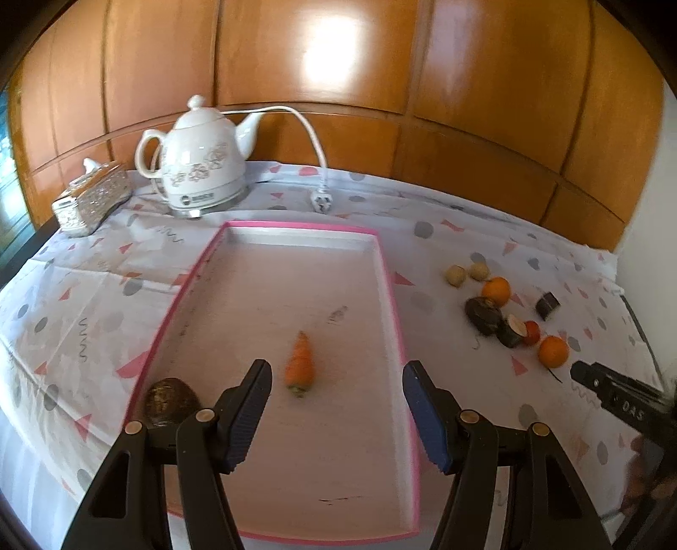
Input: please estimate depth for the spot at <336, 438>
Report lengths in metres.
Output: 0.157 m
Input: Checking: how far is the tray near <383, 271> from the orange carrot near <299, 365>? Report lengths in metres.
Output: 0.122 m
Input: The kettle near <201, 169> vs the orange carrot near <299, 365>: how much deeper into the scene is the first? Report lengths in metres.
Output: 0.131 m
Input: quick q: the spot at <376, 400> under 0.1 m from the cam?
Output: No
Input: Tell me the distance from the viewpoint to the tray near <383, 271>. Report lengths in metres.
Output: 0.247 m
